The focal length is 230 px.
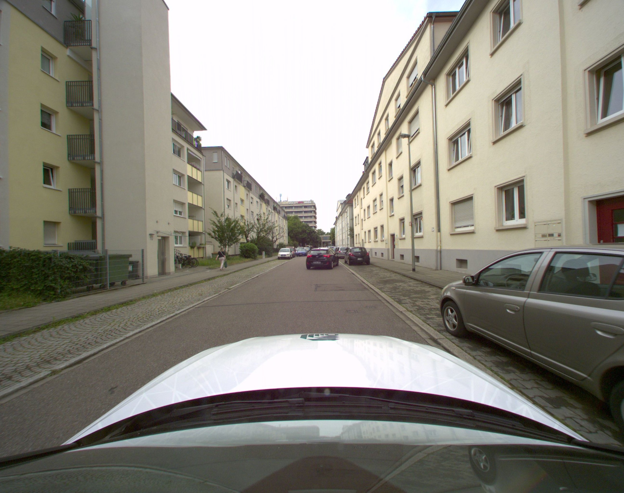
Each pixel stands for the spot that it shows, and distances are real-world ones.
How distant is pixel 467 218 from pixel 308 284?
24.5ft

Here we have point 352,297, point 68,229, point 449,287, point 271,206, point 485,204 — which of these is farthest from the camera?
point 271,206

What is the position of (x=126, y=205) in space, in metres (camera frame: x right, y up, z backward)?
(-9.83, 2.01, -12.12)

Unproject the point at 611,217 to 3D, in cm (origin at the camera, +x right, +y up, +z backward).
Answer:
(767, 70, -608)

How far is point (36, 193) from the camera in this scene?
10810mm

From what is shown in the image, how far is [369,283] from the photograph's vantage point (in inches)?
366

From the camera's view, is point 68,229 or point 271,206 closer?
point 68,229

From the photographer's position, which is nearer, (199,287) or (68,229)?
(199,287)

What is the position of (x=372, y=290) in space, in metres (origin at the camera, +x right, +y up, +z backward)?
(1.87, -1.50, -7.81)

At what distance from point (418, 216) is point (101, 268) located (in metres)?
15.9

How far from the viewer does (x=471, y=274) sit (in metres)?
3.43

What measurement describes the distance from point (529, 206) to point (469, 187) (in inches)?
119

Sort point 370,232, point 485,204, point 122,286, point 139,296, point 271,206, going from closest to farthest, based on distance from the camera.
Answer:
point 139,296 < point 485,204 < point 122,286 < point 370,232 < point 271,206

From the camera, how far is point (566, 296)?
2152 millimetres

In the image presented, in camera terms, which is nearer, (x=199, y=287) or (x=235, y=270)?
(x=199, y=287)

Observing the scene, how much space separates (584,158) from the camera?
5661mm

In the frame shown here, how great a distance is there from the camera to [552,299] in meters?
2.27

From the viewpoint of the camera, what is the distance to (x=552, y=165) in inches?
248

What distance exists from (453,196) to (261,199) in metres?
45.2

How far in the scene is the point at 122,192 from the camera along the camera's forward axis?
12.1m

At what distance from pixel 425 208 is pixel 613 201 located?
27.1 feet

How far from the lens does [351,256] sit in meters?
18.2

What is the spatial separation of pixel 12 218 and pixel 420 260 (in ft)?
64.8
